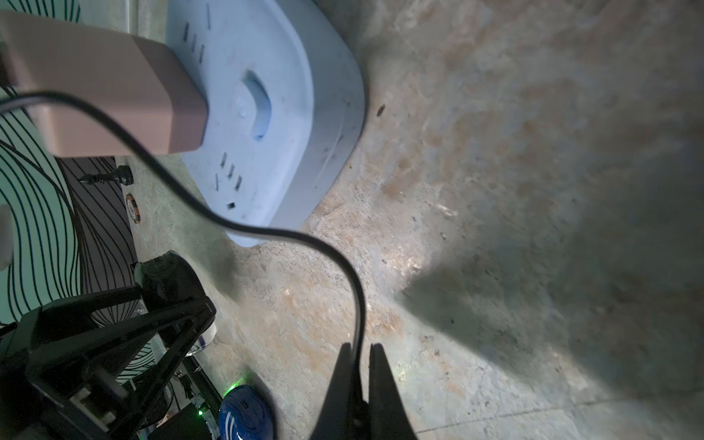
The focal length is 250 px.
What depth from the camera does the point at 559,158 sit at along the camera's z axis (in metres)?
0.064

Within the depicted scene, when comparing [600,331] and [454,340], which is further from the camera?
[454,340]

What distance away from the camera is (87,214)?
14.72 inches

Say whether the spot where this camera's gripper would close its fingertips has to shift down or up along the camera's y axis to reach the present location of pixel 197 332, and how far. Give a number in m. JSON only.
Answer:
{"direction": "down", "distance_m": 0.025}

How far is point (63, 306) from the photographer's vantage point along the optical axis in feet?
0.548

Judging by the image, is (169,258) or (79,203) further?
(79,203)

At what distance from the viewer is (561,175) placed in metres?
0.065

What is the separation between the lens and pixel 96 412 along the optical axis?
0.131m

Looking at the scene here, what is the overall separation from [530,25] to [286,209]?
94 millimetres

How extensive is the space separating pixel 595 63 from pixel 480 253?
5.2cm

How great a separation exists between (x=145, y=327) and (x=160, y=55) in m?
0.144

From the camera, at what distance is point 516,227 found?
73 mm

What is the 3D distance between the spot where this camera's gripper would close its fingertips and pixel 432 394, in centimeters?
3.9

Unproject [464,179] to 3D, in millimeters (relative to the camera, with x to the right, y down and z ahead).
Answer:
(34, -11, 79)

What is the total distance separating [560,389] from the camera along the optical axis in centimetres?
7.7

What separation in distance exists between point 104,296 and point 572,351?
0.273 m

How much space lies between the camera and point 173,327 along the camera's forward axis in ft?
0.548

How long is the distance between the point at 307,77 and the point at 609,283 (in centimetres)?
9.6

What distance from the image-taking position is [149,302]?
168mm

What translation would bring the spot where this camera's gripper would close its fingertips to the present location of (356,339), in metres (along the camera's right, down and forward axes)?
(-0.001, -0.006, 0.001)

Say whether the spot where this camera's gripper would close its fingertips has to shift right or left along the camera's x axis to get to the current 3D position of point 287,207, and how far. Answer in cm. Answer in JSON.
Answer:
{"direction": "left", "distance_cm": 2.9}

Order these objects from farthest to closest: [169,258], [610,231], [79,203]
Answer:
[79,203]
[169,258]
[610,231]

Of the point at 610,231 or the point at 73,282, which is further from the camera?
the point at 73,282

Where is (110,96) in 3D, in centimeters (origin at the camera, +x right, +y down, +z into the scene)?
(-7.8, -3.5, 7.7)

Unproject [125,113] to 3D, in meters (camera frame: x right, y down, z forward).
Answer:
(-0.077, -0.032, 0.082)

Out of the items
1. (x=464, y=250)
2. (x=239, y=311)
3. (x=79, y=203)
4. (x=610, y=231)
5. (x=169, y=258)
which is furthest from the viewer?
(x=79, y=203)

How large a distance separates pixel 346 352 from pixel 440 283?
0.041 metres
